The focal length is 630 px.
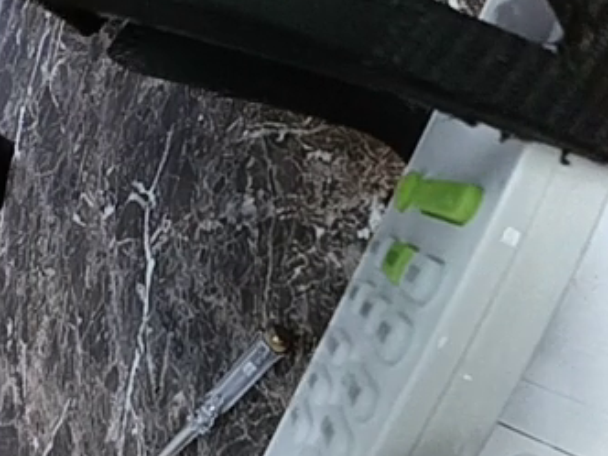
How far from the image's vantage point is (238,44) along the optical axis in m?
0.06

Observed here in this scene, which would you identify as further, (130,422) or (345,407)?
(130,422)

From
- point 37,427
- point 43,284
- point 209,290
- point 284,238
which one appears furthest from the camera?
point 43,284

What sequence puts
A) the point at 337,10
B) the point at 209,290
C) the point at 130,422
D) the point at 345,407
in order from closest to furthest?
the point at 337,10, the point at 345,407, the point at 209,290, the point at 130,422

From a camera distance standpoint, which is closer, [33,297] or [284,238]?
[284,238]

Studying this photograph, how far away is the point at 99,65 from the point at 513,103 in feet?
1.53

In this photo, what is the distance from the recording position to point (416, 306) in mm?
86

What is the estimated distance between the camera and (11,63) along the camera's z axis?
0.63m

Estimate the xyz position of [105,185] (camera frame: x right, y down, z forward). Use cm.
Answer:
(-13.8, -2.9, 42.3)

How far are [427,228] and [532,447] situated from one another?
12.8 cm

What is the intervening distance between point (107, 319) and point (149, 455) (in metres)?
0.10

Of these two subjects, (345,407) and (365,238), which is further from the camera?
(365,238)

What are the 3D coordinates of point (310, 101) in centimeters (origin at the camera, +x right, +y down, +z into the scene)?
(0.1, -2.5, 12.5)

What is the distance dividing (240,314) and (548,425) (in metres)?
0.17

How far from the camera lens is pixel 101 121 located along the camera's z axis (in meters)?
0.45

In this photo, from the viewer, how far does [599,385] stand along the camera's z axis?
0.577ft

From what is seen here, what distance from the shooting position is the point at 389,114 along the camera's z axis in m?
0.13

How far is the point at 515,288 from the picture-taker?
77 mm

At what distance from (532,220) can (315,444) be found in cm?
5.0

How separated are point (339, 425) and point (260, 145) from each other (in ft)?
0.81

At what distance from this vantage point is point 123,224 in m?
0.40

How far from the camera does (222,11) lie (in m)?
0.06

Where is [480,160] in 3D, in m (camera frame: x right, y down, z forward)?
(0.025, -0.010, 0.087)
